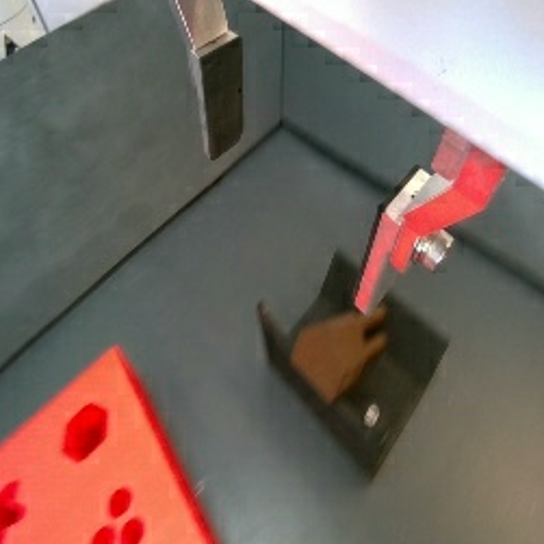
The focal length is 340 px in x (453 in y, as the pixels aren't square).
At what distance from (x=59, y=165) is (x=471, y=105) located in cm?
43.4

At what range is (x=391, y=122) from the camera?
417 mm

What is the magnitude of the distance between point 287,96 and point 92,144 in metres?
0.275

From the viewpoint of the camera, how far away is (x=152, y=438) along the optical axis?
0.257 meters

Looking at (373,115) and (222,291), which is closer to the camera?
(222,291)

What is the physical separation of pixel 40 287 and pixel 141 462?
230 millimetres

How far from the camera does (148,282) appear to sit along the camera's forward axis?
40.1 centimetres

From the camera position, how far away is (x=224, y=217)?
0.440 m

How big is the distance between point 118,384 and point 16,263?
192 millimetres

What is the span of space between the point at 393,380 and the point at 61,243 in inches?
14.76

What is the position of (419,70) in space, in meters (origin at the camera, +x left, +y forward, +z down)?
(-0.031, 0.072, -0.032)

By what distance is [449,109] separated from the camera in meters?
0.071

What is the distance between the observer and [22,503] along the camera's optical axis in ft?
0.802

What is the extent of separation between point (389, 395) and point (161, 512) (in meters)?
0.195

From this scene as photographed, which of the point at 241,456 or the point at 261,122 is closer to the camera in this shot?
the point at 241,456

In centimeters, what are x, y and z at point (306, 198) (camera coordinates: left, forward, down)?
(-4.4, 43.9, -7.1)

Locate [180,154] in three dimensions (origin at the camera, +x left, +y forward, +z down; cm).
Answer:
(12.1, 44.7, -11.6)

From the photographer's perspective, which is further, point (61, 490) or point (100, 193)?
point (100, 193)

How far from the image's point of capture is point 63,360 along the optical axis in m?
0.361

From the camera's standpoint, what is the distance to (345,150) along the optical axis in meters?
0.451

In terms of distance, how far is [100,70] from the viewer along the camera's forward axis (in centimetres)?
40.6

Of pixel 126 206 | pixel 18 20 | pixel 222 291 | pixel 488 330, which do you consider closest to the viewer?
pixel 488 330

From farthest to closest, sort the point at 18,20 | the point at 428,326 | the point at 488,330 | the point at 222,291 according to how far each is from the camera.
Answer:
1. the point at 18,20
2. the point at 222,291
3. the point at 488,330
4. the point at 428,326
